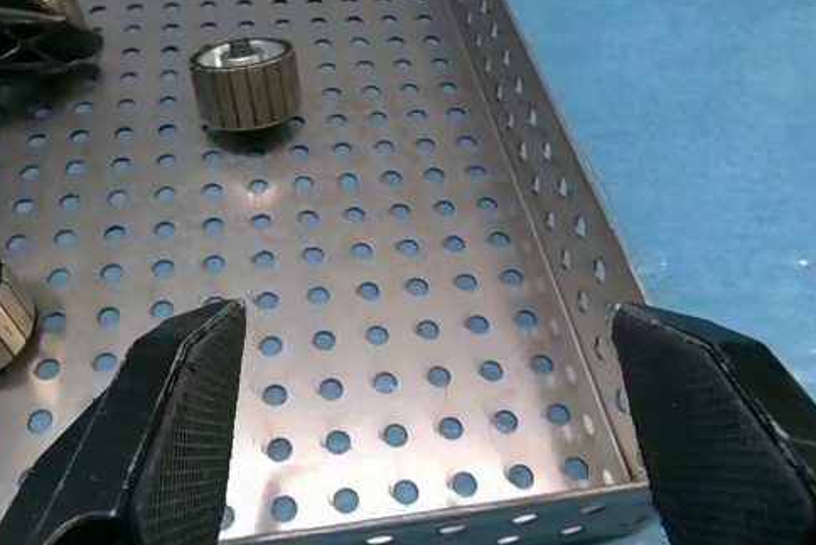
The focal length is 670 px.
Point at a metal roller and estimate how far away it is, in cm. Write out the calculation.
Location: (245, 78)
Edges: (195, 91), (296, 77)
Span in the image = sqrt((296 - 195)^2 + (91 - 77)^2) = 102 px
True span: about 3.2 cm
Distance = focal length * true span / span in the image = 670 * 3.2 / 102 = 21.0 cm
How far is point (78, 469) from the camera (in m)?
0.063
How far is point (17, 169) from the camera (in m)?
0.217
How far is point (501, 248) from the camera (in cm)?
20.1
